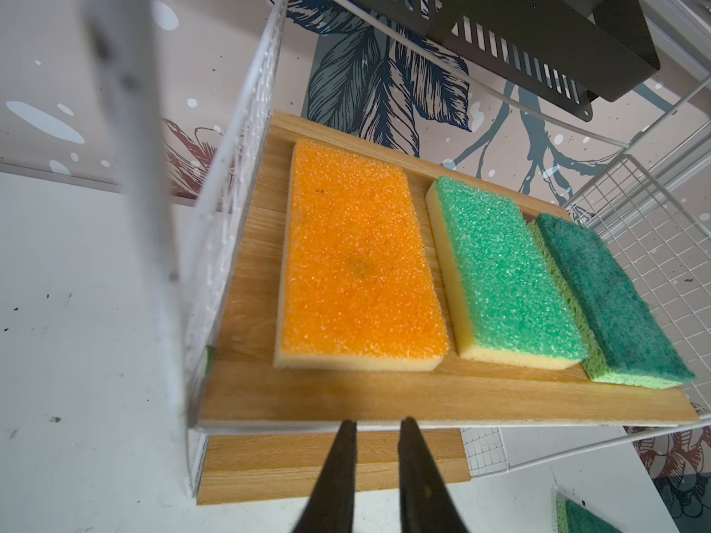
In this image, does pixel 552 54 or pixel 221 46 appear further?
pixel 221 46

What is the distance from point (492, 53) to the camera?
0.241 m

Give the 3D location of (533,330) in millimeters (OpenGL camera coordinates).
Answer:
(90, -30, -147)

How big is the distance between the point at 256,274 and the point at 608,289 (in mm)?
223

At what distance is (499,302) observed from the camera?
150 mm

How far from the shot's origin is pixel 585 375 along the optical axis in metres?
0.169

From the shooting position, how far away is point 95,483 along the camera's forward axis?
10.41 inches

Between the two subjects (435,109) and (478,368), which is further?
(435,109)

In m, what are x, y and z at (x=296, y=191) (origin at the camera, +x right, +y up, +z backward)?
(-0.028, 0.034, -0.146)

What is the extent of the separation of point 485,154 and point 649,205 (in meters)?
0.368

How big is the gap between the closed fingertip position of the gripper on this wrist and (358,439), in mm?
272

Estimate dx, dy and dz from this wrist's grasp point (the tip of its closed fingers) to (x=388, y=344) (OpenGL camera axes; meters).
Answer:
(0.007, 0.020, -0.023)

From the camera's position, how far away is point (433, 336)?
0.125 meters

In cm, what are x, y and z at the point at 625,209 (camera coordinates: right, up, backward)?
(55.5, 11.0, -57.5)

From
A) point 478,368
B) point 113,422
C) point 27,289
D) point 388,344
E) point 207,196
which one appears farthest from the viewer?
point 27,289

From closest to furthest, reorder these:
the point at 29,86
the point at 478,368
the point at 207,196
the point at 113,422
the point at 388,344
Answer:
the point at 207,196 → the point at 388,344 → the point at 478,368 → the point at 113,422 → the point at 29,86

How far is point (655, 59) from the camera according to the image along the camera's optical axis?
0.773 ft

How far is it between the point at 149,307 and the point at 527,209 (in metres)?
0.407

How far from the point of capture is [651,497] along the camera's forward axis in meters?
0.448

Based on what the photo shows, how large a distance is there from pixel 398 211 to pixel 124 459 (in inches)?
12.25

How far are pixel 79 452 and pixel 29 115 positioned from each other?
1.179 feet

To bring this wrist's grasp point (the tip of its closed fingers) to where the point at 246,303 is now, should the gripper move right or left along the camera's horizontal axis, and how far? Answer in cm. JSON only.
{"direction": "left", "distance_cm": 5.1}

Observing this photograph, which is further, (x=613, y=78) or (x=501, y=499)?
(x=501, y=499)

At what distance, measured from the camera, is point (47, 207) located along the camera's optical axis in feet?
1.231

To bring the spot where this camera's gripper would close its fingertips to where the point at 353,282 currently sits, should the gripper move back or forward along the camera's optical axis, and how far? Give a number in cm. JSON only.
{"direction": "forward", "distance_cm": 3.2}

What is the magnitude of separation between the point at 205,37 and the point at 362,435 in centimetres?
44.4

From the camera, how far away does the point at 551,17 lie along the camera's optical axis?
196 millimetres
